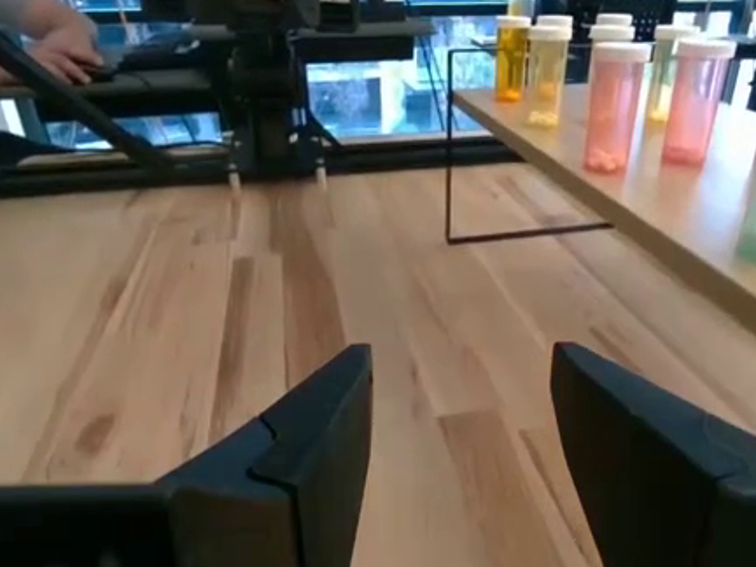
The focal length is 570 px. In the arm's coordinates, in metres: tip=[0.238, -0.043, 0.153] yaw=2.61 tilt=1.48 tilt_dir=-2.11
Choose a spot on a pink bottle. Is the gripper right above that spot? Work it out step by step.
Pink bottle: at (704, 51)
Going straight down, the gripper lands: below the picture
Error right in the picture ≈ 0.130 m
Error up in the picture ≈ 0.204 m
Picture right, in the arm's axes = (cos(yaw), sin(yaw)) = (cos(2.61), sin(2.61)) = (-0.862, 0.507)
Picture up, in the arm's axes = (-sin(yaw), cos(yaw)) = (-0.507, -0.862)
Move = error right × picture right + error up × picture up = 0.130 × (-0.862, 0.507) + 0.204 × (-0.507, -0.862) = (-0.215, -0.110) m
Target = tip + move = (0.238, -0.043) + (-0.215, -0.110) = (0.023, -0.153) m
Length of the move = √((-0.215)² + (-0.110)²) = 0.242 m
Lined up (within 0.02 m)? 0.242 ≥ 0.02, so no
